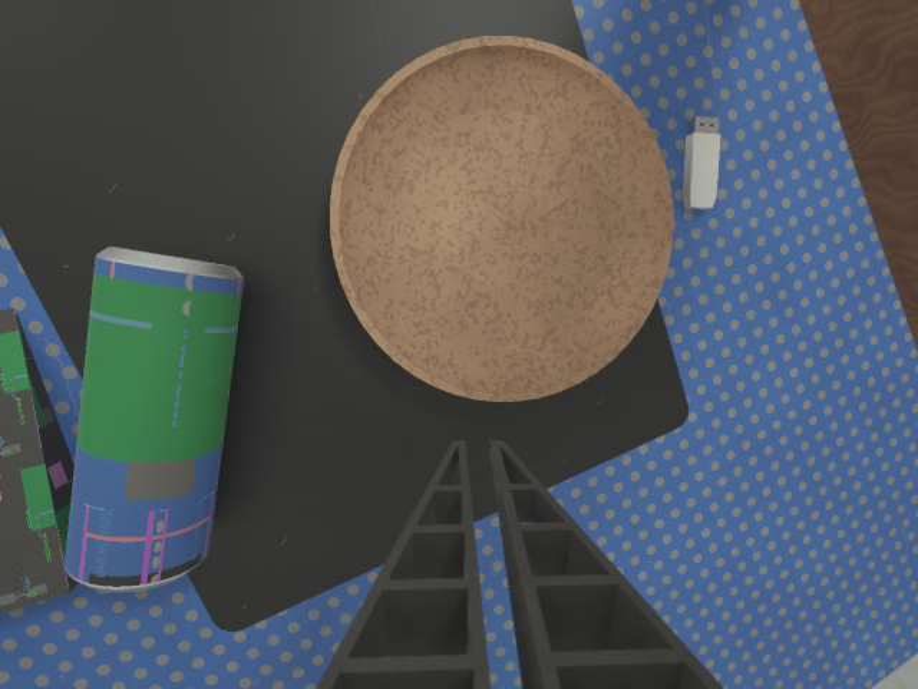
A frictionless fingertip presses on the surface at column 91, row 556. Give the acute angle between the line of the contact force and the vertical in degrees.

20°

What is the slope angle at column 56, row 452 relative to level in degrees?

90°

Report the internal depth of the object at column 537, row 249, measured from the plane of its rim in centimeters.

1.7 cm

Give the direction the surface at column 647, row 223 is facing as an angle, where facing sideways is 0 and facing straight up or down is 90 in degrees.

52°

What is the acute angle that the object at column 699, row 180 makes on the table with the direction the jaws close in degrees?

89°

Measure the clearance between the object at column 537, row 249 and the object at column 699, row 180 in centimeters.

2.6 cm

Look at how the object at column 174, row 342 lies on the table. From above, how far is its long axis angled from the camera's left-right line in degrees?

80°

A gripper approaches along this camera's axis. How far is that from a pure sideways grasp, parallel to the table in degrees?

77°

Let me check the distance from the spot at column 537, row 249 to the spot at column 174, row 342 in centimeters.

17.1 cm

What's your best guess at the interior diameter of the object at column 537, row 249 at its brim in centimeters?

16.3 cm

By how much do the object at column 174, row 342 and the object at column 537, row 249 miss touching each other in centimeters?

3.9 cm

